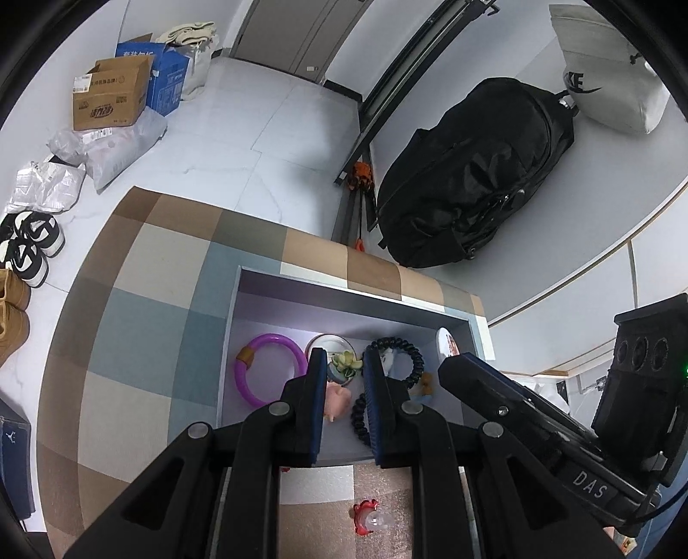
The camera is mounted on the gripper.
Q: Note to self: check how much farther the black backpack @ 473,181 is from the camera than the open grey box @ 323,310.
A: Around 17.9cm.
Q: Order pixel 290,335 and the checkered tablecloth @ 142,327 by distance to the camera: which is closest?
A: The checkered tablecloth @ 142,327.
Q: For this image, determine the depth of pixel 476,483.
A: Around 5.4cm.
Q: What's the range from the camera to pixel 537,287?
A: Around 34.7cm.
